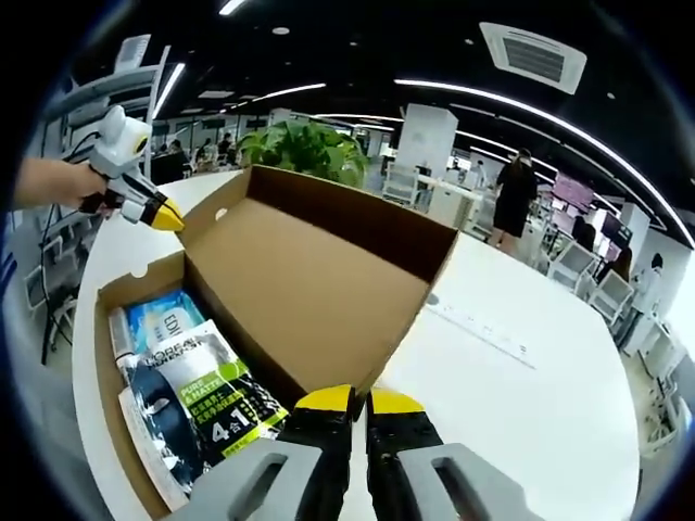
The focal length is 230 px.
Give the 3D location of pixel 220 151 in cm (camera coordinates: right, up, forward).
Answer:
(-356.2, 332.6, 456.8)

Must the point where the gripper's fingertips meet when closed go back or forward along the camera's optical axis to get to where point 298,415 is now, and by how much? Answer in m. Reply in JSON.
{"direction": "back", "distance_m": 0.050}

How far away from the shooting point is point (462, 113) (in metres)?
4.01

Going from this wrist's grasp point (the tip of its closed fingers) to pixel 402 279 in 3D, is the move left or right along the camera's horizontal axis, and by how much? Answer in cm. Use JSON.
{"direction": "right", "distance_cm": 2.7}

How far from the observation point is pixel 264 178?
0.896ft

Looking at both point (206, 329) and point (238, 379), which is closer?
point (238, 379)

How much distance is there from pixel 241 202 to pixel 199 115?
6.78 metres

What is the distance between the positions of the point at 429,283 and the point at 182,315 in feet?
0.95

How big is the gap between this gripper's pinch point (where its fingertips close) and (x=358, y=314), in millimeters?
55

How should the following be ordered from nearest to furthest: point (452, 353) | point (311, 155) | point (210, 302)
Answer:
point (210, 302), point (452, 353), point (311, 155)

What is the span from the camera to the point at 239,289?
19.9 cm

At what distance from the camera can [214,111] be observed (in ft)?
13.30

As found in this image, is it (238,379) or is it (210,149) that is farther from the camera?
(210,149)

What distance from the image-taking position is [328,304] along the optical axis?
18.1cm

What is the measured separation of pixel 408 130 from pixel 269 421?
5.89 meters

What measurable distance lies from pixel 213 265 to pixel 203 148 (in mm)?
6435

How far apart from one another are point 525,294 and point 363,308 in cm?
58.3

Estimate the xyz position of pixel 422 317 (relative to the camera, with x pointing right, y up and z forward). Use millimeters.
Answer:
(111, -66, 372)

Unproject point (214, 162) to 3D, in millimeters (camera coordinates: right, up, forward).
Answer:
(-3543, 2886, 4371)

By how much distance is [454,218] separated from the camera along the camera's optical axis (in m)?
2.79

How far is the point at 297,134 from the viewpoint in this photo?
0.46 m

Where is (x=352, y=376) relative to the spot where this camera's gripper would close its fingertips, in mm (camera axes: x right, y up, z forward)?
(-14, -12, 20)

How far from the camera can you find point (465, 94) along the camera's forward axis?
308.8 cm

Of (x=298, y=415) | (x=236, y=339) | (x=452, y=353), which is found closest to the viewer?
(x=298, y=415)

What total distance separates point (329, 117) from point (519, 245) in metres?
5.71

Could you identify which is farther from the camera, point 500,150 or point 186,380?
point 500,150

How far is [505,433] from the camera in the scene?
0.19 metres
